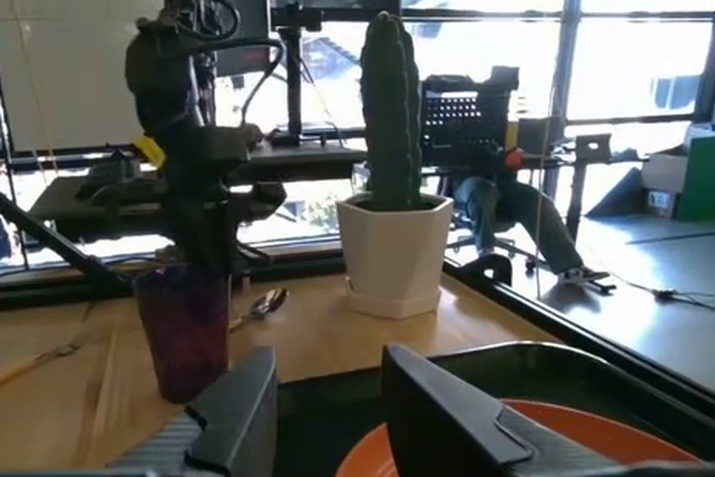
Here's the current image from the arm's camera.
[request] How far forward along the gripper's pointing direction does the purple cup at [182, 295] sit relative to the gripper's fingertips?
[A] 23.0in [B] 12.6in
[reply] [B]
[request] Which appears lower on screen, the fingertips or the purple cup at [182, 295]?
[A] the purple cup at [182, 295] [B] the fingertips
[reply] [B]
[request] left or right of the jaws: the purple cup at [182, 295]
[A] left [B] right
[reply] [A]
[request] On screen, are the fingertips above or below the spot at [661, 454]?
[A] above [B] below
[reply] [A]
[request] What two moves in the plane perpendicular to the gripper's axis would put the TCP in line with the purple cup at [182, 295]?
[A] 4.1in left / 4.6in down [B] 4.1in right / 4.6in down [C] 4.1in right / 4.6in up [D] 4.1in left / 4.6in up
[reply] [A]
